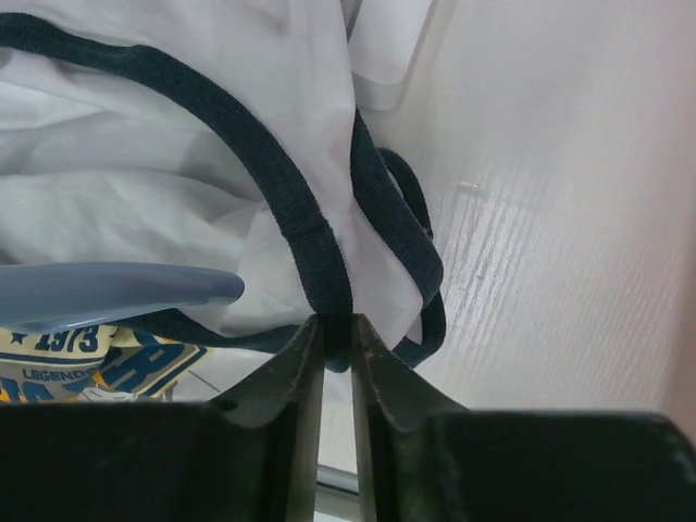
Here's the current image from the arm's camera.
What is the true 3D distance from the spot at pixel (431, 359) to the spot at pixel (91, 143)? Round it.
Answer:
Approx. 0.20 meters.
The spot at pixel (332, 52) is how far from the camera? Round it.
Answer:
Approx. 0.16 meters.
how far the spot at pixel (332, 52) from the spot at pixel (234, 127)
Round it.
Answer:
Approx. 0.05 meters.
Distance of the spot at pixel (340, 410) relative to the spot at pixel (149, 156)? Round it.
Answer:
Approx. 0.16 meters.
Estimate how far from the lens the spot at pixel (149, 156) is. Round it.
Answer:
Approx. 0.19 meters.
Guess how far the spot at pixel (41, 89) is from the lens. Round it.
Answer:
Approx. 0.17 meters.
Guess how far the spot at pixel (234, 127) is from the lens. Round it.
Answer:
Approx. 0.16 meters.
